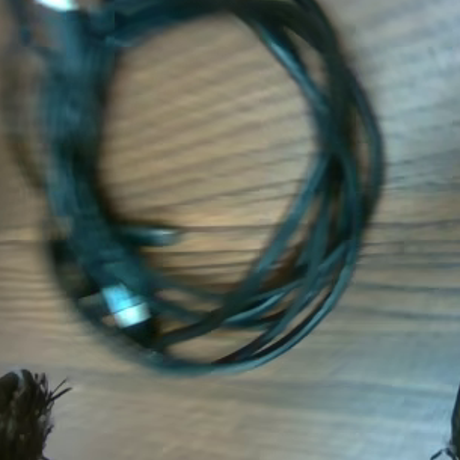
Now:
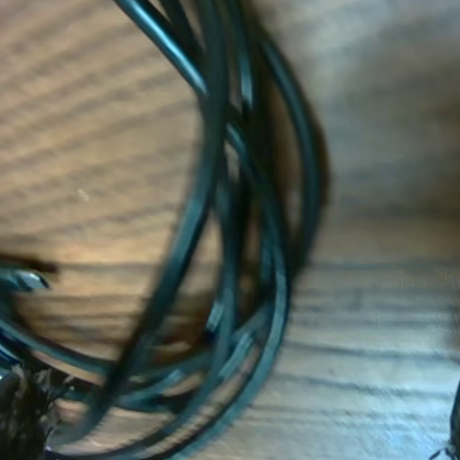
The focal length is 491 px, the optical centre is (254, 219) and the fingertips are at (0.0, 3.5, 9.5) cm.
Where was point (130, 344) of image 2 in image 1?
[236, 283]
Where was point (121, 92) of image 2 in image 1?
[246, 106]
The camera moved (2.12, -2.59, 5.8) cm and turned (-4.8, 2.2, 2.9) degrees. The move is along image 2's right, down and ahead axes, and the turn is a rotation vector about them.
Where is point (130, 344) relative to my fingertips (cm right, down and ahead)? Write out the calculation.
Match in image 1: (236, 283)
Lens distortion: small
With the camera's turn undone = (236, 283) rotated by (4.8, -2.2, -2.9) degrees = (219, 243)
Parallax in y = 243 - 344 = -101 px
Pixels from centre = 243 - 219 = 24 px
Depth = (focal length · move down - pixels from centre · move ahead) / parallax = (491 · (-2.59) - 24 · 5.8) / (-101) = (-1271.69 - 139.2) / (-101) = -1410.89 / (-101) = 14.0 cm
Right of the camera = (x - centre x) · depth / focal length = (130 - 254) · 14.0 / 491 = -3.5 cm
Down from the camera = (y - centre y) · depth / focal length = (344 - 219) · 14.0 / 491 = 3.6 cm
From the fingertips = (right, down, depth) - fingertips = (-3.5, 3.6, 14.0) - (0.0, 3.5, 9.5) = (-3.5, 0.1, 4.5) cm
If I closed now, would that point be between the fingertips? no
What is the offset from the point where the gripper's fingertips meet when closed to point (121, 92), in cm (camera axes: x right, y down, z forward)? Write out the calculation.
Match in image 1: (246, 106)
Lens distortion: small
With the camera's turn undone = (246, 106) rotated by (4.8, -2.2, -2.9) degrees = (220, 63)
Parallax in x = 220 - 121 = 99 px
Pixels from centre = 220 - 254 = -34 px
Depth = (focal length · move right - pixels from centre · move ahead) / parallax = (491 · 2.12 - (-34) · 5.8) / 99 = (1040.92 - (-197.2)) / 99 = 1238.12 / 99 = 12.5 cm
Right of the camera = (x - centre x) · depth / focal length = (121 - 254) · 12.5 / 491 = -3.4 cm
Down from the camera = (y - centre y) · depth / focal length = (92 - 219) · 12.5 / 491 = -3.2 cm
From the fingertips = (right, down, depth) - fingertips = (-3.4, -3.2, 12.5) - (0.0, 3.5, 9.5) = (-3.4, -6.7, 3.0) cm
If I closed now, would that point be between the fingertips? no
